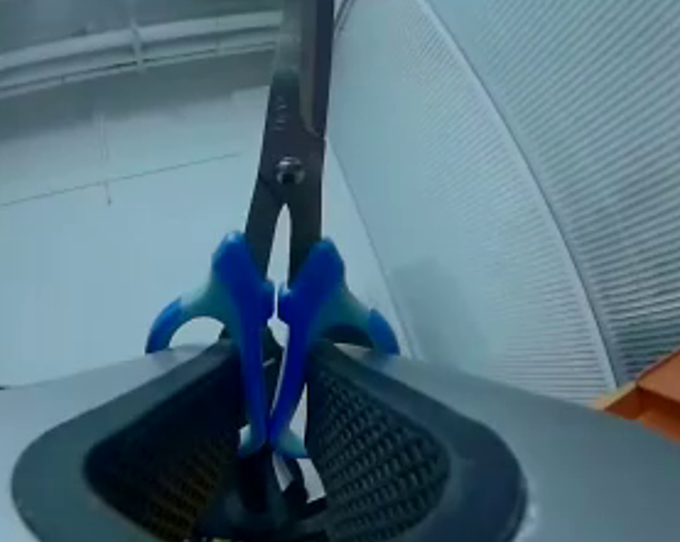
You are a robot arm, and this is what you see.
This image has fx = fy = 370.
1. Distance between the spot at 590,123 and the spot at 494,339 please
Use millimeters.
862
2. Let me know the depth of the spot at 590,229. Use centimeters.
93.1
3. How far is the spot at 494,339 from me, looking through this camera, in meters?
1.430
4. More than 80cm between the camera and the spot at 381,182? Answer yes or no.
yes
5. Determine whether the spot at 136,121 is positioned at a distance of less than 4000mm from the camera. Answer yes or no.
yes
